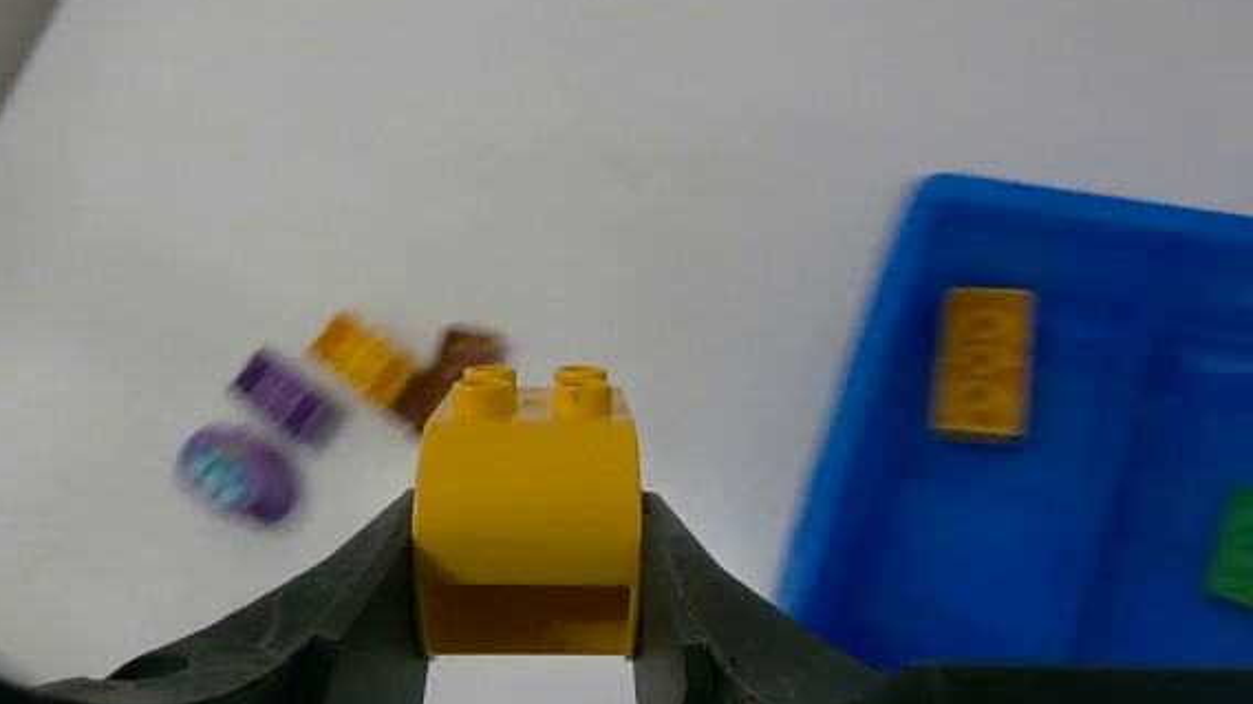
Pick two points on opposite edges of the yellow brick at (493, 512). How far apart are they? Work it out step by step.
Real size ≈ 3.1 cm
Endpoints: (413, 512), (640, 512)
Size in pixels = 640 - 413 = 227 px
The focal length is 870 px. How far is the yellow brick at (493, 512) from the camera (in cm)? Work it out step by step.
Depth = focal length × real size / size in pixels = 870 × 3.1 / 227 = 11.9 cm
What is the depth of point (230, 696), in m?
0.064
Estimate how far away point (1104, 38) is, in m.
0.410
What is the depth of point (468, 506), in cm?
11.8
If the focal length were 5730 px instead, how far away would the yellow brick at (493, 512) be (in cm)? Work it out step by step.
Depth = focal length × real size / size in pixels = 5730 × 3.1 / 227 = 78.3 cm
